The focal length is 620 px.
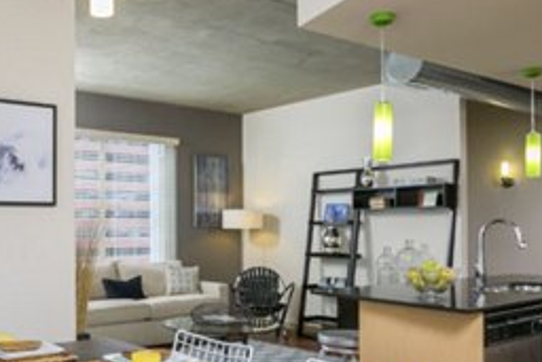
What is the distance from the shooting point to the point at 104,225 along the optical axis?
22.8 ft

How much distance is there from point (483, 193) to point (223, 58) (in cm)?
288

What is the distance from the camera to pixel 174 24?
4709 millimetres

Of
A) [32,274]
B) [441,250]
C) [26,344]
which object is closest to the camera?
[26,344]

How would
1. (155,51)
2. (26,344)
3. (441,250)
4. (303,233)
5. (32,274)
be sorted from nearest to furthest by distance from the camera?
1. (26,344)
2. (32,274)
3. (155,51)
4. (441,250)
5. (303,233)

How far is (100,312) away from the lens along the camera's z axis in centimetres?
563

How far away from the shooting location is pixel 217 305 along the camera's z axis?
6528 mm

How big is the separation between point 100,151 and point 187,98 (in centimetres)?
118

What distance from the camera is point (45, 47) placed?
3.51 metres

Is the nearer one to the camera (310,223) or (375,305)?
(375,305)

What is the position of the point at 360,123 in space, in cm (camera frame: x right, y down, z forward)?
(91, -59, 709)

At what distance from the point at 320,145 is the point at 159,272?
237 cm

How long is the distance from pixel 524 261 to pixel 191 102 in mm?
3935

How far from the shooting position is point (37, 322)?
11.0 feet

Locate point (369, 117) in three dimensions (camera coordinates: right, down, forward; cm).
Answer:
(99, -65, 703)

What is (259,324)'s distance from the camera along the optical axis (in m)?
5.95

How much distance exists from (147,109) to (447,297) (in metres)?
4.80

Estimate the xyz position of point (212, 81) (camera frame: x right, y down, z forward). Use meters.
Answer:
(-0.63, -1.00, 6.45)

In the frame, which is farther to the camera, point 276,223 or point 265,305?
point 276,223

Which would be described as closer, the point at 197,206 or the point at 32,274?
the point at 32,274

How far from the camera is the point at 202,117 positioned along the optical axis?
794 cm

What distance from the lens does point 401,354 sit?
3307 mm

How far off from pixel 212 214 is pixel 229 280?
91cm
